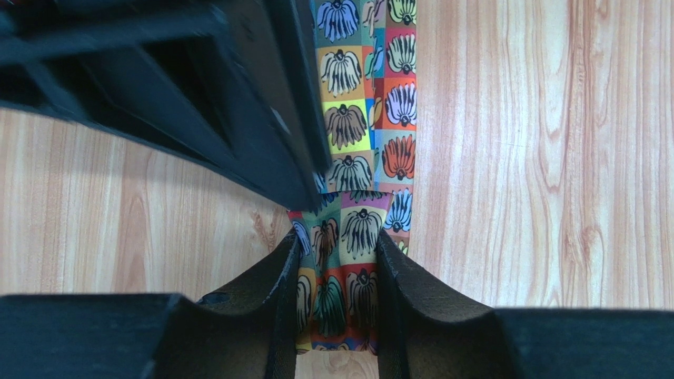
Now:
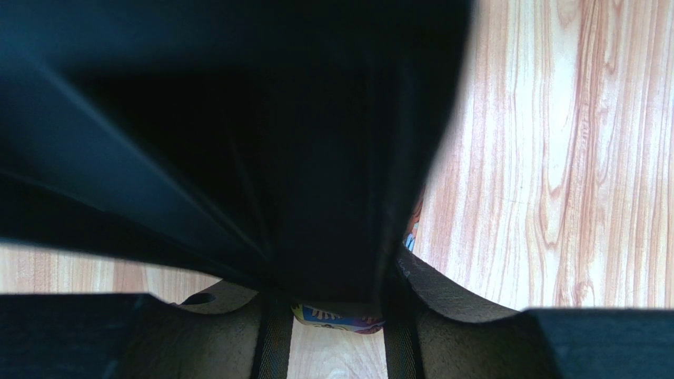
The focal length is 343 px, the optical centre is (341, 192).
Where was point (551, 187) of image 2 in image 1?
[549, 130]
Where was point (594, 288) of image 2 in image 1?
[602, 233]
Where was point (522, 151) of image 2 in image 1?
[518, 95]
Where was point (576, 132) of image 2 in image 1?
[571, 76]
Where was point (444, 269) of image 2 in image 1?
[443, 215]
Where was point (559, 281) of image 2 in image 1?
[565, 226]
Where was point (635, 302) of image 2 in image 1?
[647, 249]
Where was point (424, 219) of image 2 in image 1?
[421, 163]
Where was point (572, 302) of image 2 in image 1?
[579, 248]
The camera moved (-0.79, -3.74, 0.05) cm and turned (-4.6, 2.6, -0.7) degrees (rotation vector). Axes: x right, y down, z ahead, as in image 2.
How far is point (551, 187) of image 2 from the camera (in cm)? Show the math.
Match in image 1: (549, 130)
Lens distortion: small
Corrected for the turn = (549, 130) rotated by (4.6, -2.6, 0.7) degrees = (533, 106)
Parallax in y = 106 − 187 = -81 px
Pixels from centre = 106 − 192 = -86 px
Depth = (focal length × move down − pixels from centre × move ahead) / parallax = (343 × (-3.74) − (-86) × 0.05) / (-81) = (-1282.82 − (-4.3)) / (-81) = -1278.52 / (-81) = 15.8 cm
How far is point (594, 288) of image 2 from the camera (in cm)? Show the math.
Match in image 1: (602, 233)
Lens distortion: small
Corrected for the turn = (602, 233) rotated by (4.6, -2.6, 0.7) degrees = (576, 207)
Parallax in y = 207 − 288 = -81 px
Pixels from centre = 207 − 192 = 15 px
Depth = (focal length × move down − pixels from centre × move ahead) / parallax = (343 × (-3.74) − 15 × 0.05) / (-81) = (-1282.82 − 0.75) / (-81) = -1283.57 / (-81) = 15.8 cm
